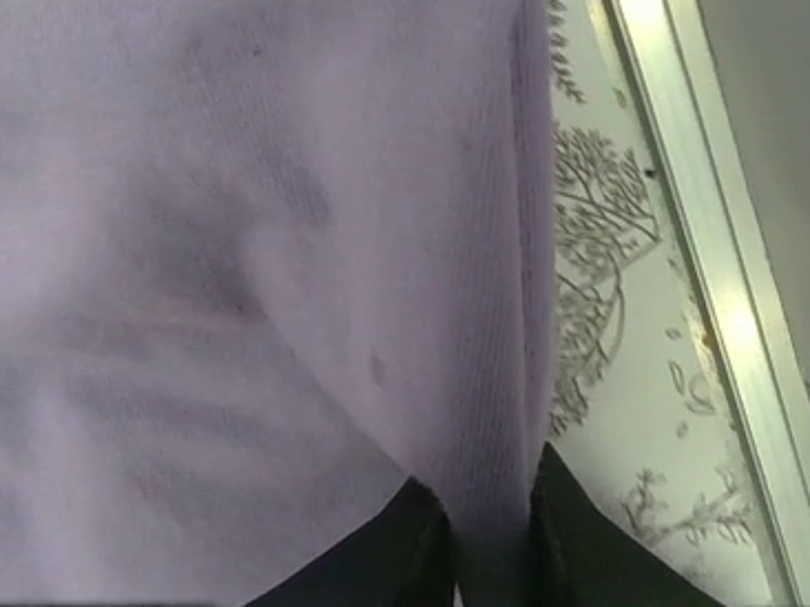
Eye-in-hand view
Operator: please estimate depth for the purple fabric at pixel [171, 167]
(1) 3.4 cm
(2) 14.4 cm
(3) 7.0 cm
(4) 1.6 cm
Robot: (2)
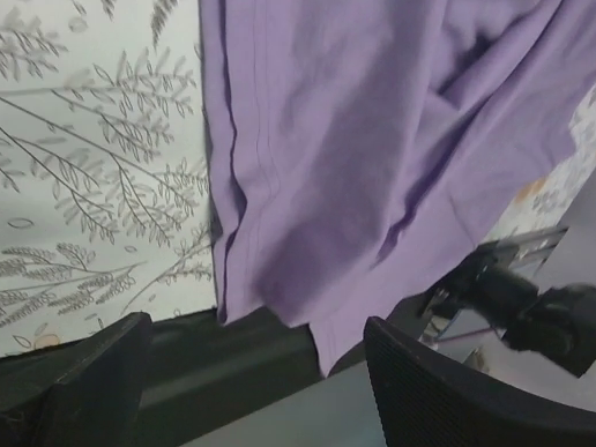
Operator: please estimate depth for the purple fabric at pixel [384, 116]
(1) 89.5 cm
(2) 10.0 cm
(3) 20.8 cm
(4) 43.1 cm
Robot: (3)
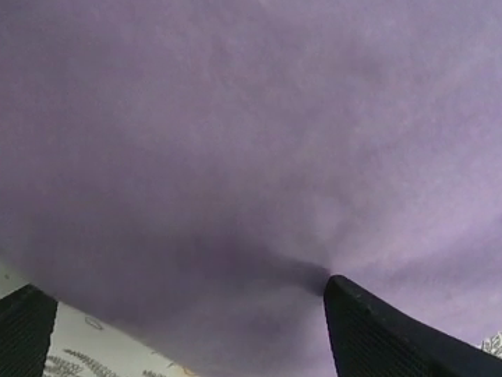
Operator: please estimate depth for the purple fabric at pixel [198, 97]
(1) 2.4 cm
(2) 6.9 cm
(3) 11.7 cm
(4) 4.1 cm
Robot: (3)
